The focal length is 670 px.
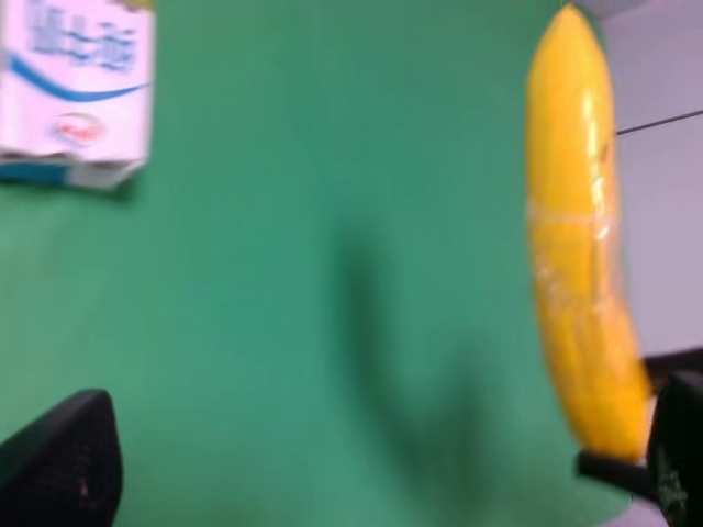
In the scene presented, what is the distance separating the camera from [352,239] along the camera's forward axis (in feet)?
1.450

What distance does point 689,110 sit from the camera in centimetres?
71.1

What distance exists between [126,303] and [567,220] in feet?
0.670

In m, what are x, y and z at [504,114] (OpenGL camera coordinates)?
(0.141, 0.132, -0.612)

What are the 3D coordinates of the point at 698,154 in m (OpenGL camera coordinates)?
(0.367, 0.111, -0.713)

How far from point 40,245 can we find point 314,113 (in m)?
0.199

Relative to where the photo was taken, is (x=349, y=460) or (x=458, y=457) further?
(x=458, y=457)

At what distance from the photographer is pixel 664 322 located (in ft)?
2.428

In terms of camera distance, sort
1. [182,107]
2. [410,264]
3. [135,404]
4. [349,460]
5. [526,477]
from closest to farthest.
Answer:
[135,404] < [182,107] < [349,460] < [410,264] < [526,477]

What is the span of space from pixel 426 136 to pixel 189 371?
27.3cm

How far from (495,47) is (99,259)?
441 millimetres

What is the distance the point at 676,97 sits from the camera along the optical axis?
2.358 feet

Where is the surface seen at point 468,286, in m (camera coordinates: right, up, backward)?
(0.094, -0.021, -0.529)

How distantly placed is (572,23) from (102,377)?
9.85 inches

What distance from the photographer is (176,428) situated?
33.1 cm

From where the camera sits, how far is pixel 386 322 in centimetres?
45.3

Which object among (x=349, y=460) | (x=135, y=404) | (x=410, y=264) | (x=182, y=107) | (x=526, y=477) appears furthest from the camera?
(x=526, y=477)

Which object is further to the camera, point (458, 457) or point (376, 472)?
point (458, 457)

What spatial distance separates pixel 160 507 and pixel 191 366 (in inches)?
2.67

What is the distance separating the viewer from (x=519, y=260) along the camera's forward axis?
595mm

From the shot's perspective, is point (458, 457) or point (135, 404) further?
point (458, 457)

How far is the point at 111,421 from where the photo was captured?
10.4 centimetres

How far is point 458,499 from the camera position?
0.482 meters
